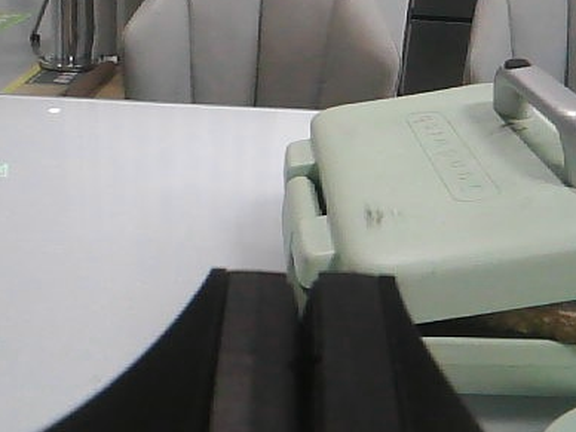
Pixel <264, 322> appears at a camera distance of 4.1 inches.
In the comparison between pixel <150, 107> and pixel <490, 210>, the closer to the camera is pixel <490, 210>.
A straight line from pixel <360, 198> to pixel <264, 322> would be 12.7 inches long.
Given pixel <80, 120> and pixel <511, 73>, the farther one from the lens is pixel <80, 120>.
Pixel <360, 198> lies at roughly 16.7 inches from the camera.
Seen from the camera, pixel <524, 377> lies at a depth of 14.9 inches.
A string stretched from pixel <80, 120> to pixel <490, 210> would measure 22.3 inches.
